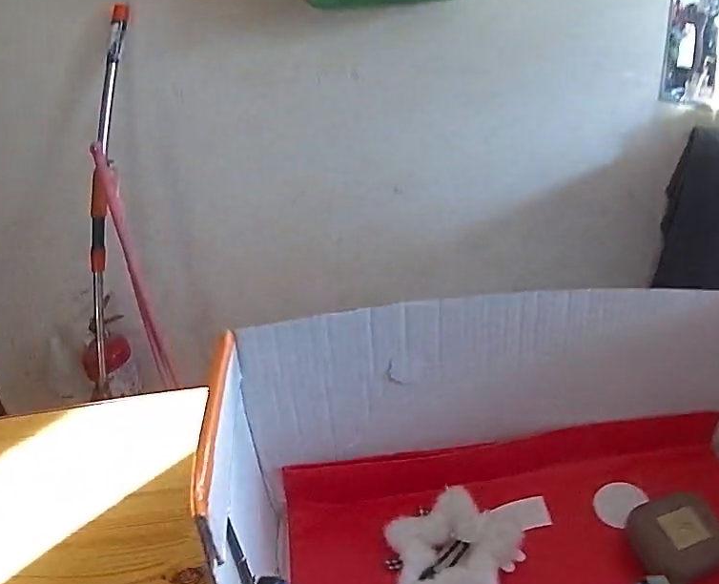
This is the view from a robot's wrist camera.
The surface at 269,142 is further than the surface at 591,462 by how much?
It's 905 millimeters farther away.

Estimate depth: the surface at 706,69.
About 1130 millimeters from the camera.

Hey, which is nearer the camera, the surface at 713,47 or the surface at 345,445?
The surface at 345,445 is closer to the camera.

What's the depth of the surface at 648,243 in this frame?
The camera is 1318 millimeters from the surface at 648,243.

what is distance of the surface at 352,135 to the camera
It's roughly 1204 millimeters from the lens.

